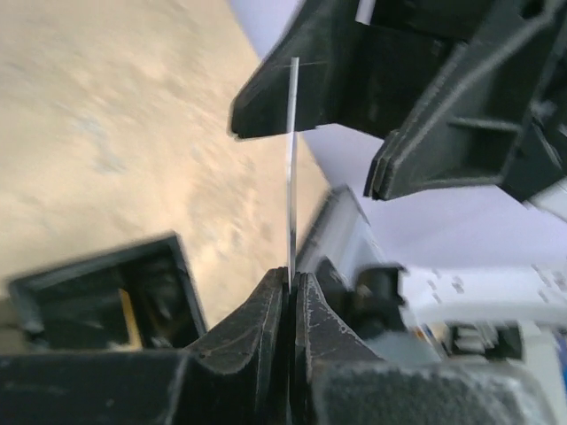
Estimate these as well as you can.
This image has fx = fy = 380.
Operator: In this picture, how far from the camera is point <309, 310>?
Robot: 0.097 meters
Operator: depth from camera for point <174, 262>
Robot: 0.308 meters
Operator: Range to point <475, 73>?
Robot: 0.122 meters
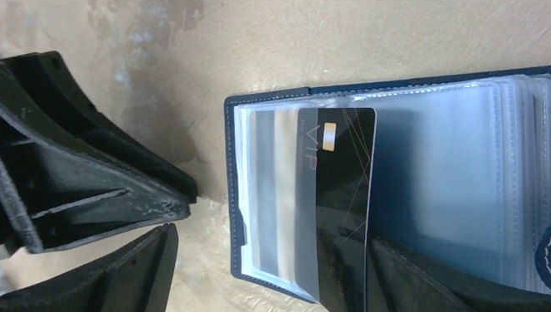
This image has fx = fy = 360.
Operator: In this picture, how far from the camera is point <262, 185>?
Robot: 0.187 meters
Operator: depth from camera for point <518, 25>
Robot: 0.129 meters
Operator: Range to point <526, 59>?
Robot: 0.129 meters
